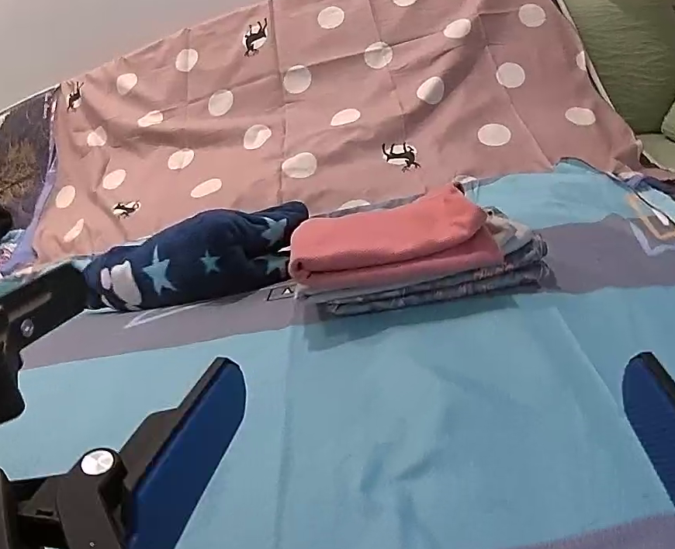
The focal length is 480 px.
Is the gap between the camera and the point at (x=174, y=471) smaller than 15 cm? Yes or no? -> yes
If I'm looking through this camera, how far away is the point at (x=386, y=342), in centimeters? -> around 40.0 cm
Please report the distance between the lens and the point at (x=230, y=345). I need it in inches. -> around 17.6 in
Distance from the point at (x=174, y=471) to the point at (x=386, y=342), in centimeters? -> around 32.6 cm
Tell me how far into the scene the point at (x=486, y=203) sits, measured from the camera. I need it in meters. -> around 0.695 m
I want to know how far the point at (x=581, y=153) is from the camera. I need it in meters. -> around 0.823 m
